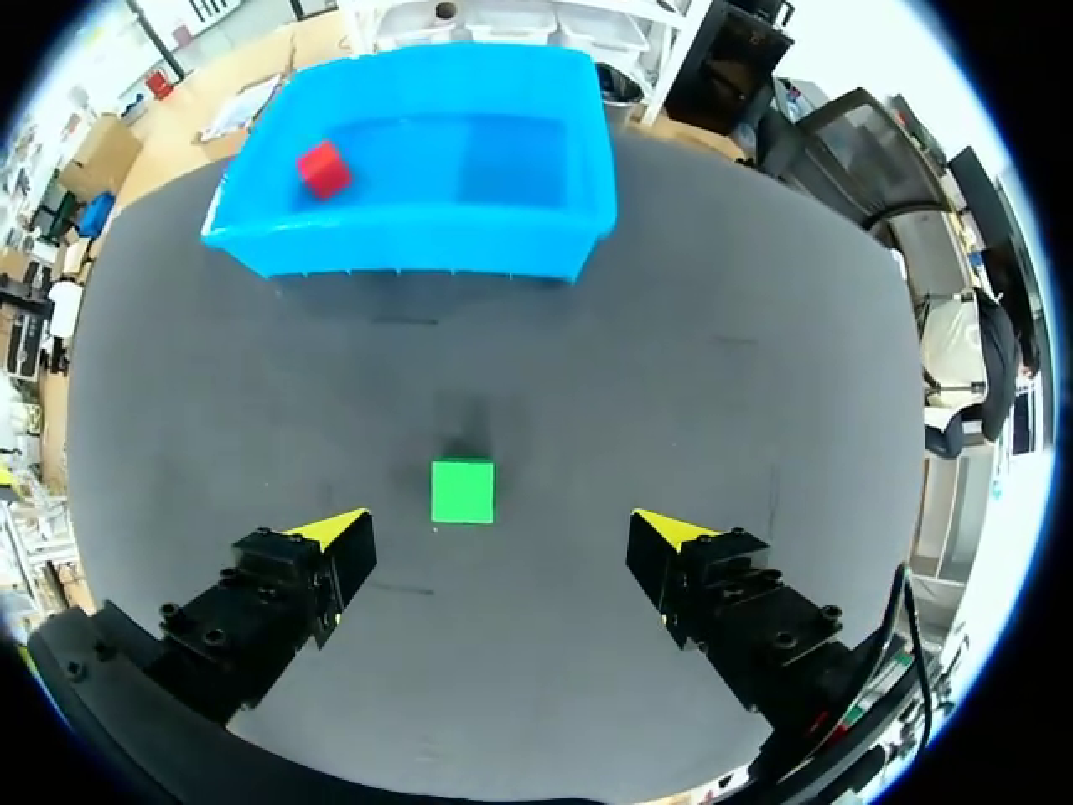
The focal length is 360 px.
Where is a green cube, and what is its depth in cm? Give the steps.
Position in the image: (465, 490)
Opposite edges: (431, 492), (493, 492)
Size in pixels = 493 - 431 = 62 px
Actual size: about 2.9 cm
Depth = focal length * actual size / size in pixels = 360 * 2.9 / 62 = 16.8 cm
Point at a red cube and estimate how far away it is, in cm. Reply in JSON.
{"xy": [321, 165], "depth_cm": 17.3}
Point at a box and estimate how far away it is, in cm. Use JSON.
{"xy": [421, 252], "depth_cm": 17.3}
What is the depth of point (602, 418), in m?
0.19
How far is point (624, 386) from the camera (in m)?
0.20
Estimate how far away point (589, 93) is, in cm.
14.2
